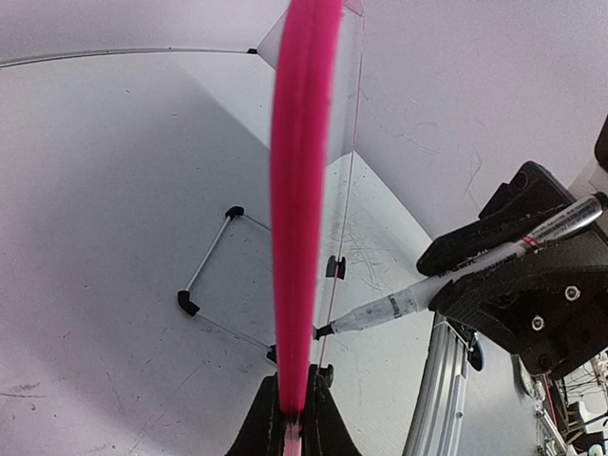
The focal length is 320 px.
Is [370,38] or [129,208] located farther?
[370,38]

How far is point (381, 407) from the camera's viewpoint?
34.7cm

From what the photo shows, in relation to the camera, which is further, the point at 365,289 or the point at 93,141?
the point at 365,289

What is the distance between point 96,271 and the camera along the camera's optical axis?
242 mm

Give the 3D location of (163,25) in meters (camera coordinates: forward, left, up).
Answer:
(0.481, 0.240, 0.359)

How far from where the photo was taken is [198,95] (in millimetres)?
490

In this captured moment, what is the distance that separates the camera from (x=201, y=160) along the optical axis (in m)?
0.409

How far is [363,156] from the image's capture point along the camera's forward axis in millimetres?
791

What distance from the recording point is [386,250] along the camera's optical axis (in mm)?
573

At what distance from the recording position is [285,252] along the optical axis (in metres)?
0.046

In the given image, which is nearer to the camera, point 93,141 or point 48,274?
point 48,274

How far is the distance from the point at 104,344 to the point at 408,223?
0.655m

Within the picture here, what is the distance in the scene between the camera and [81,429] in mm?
162

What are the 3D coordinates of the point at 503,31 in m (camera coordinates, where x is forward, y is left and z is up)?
(0.525, -0.459, 0.419)

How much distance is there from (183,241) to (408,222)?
1.780ft

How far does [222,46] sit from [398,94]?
0.431m

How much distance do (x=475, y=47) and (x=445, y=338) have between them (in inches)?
24.23
